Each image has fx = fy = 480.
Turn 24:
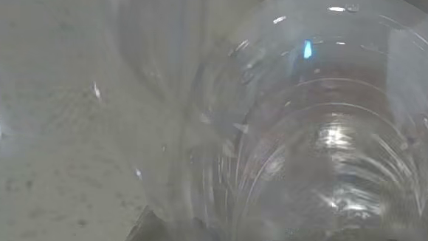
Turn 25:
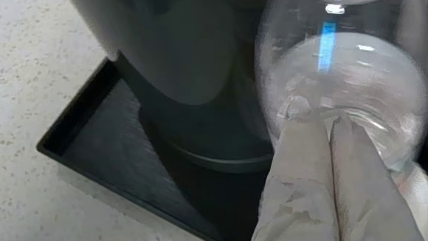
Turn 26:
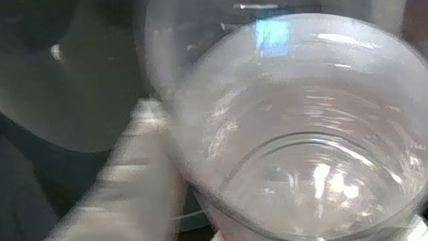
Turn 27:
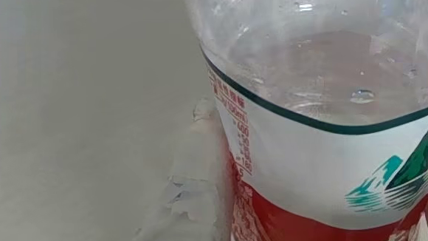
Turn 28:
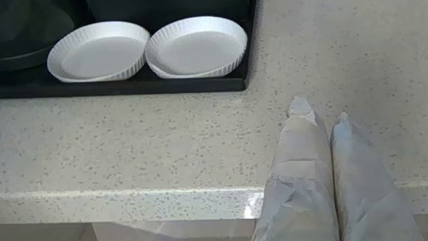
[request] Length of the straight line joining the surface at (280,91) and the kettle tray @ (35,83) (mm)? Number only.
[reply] 240
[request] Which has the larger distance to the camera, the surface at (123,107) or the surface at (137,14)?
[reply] surface at (137,14)
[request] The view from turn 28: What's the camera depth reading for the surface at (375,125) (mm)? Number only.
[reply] 394
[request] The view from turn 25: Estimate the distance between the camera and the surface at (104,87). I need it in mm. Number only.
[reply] 370
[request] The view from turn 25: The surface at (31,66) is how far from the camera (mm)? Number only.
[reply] 409
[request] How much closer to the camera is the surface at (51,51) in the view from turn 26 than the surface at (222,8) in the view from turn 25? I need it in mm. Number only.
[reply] 54
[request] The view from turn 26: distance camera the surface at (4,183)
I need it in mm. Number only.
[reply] 266
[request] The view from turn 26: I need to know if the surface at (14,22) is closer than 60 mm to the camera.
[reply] No.
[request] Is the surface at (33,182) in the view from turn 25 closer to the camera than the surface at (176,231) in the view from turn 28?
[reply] Yes.
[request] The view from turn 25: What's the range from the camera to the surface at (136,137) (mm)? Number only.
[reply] 344
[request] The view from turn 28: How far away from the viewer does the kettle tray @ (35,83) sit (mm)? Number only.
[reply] 501
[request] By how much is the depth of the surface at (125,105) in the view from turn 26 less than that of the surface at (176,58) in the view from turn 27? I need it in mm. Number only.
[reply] 152
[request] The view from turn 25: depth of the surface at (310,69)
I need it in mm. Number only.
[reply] 147
